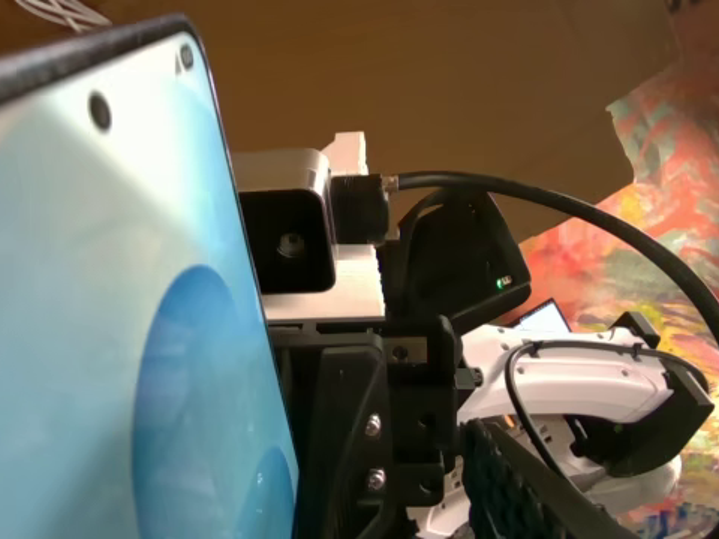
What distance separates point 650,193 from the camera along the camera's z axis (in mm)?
2482

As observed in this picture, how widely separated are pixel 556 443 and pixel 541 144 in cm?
60.3

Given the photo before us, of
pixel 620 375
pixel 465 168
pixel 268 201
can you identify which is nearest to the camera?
pixel 268 201

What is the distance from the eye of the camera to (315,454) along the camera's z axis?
0.412ft

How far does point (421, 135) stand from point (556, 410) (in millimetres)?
625

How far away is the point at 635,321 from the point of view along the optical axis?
0.396m

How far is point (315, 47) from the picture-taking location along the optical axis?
2.673 ft

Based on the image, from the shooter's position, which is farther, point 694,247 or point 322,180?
point 694,247

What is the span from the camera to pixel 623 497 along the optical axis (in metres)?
0.418

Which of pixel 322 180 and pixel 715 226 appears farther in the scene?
pixel 715 226

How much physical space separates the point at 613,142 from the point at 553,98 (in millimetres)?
143

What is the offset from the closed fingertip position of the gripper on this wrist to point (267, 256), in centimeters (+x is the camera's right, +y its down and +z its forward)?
(-2.6, -3.8, 5.4)

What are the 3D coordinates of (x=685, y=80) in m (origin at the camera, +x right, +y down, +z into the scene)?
(1.548, -0.901, 2.309)

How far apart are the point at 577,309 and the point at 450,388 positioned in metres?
2.838

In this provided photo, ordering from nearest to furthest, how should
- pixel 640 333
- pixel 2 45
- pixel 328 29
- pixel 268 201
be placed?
1. pixel 268 201
2. pixel 640 333
3. pixel 2 45
4. pixel 328 29

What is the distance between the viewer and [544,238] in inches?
103.51

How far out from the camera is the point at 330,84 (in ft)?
2.749

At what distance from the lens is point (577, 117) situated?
0.857m

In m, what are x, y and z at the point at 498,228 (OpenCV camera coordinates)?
(0.065, -0.019, 0.230)

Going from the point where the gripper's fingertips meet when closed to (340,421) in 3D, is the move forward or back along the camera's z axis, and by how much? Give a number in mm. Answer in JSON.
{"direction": "forward", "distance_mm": 37}

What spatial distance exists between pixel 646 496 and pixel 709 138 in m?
2.600

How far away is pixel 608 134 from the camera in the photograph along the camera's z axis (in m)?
0.870

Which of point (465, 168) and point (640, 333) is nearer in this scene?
point (640, 333)

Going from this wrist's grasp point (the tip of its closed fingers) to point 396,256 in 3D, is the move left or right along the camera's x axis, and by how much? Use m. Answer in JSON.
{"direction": "right", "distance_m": 0.020}

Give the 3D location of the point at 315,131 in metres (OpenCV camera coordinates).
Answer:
(-0.079, -0.247, 0.867)

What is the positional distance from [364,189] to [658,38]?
0.908 meters

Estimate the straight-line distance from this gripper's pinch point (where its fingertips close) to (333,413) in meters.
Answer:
0.039
